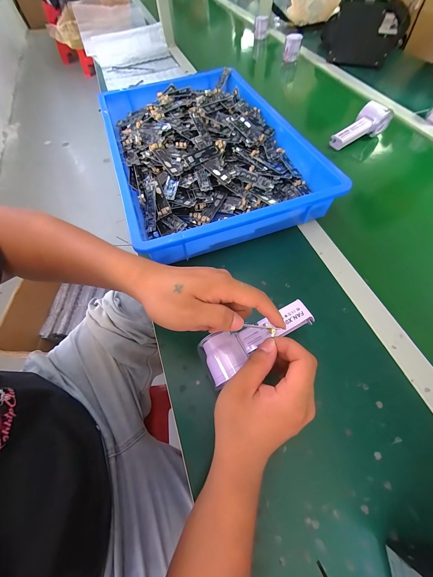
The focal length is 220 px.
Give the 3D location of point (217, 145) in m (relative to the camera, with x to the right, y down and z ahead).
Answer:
(0.003, -0.293, 0.456)

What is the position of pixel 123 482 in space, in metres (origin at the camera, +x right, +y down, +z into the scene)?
(-0.151, 0.313, 0.359)

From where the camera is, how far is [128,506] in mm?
347

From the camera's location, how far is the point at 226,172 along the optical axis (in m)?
0.442

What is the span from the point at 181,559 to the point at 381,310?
37.3 centimetres

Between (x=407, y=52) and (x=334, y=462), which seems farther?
(x=407, y=52)

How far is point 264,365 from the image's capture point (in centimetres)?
22.1

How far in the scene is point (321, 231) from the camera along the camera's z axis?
426 mm

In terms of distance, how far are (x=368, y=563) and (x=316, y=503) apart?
0.191ft

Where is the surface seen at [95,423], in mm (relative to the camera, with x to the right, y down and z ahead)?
(-198, 221, 364)

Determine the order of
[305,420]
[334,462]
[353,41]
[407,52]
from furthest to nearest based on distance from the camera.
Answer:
[407,52] > [353,41] > [334,462] > [305,420]

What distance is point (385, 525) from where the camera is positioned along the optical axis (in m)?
0.223

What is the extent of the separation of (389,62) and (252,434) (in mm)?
1353

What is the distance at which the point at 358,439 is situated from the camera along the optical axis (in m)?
0.261

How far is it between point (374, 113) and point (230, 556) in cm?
83.1

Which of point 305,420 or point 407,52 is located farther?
point 407,52

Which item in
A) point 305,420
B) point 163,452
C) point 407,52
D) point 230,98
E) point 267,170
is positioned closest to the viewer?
point 305,420

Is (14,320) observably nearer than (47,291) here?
Yes

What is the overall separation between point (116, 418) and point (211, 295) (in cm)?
33.4

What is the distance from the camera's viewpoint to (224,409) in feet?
0.707

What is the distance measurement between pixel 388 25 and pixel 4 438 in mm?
1319

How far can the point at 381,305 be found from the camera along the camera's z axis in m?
0.342

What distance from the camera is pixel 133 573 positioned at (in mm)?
308
